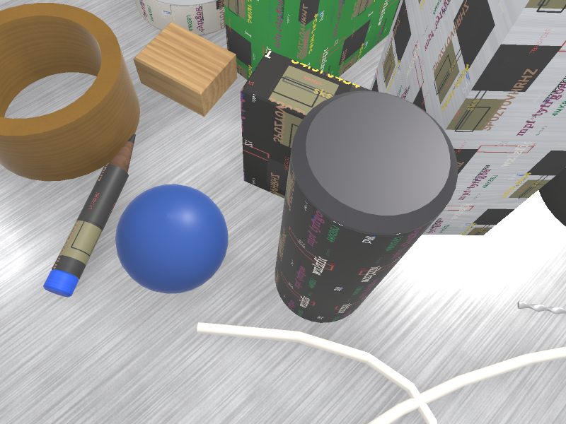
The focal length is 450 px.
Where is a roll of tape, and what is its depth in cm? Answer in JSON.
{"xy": [83, 122], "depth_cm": 24.5}
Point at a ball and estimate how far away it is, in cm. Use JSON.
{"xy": [171, 239], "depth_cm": 20.7}
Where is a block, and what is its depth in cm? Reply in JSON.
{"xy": [187, 68], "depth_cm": 28.8}
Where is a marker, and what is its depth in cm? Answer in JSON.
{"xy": [90, 224], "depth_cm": 25.0}
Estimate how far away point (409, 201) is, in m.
0.132
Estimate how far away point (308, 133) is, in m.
0.140
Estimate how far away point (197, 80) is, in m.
0.285
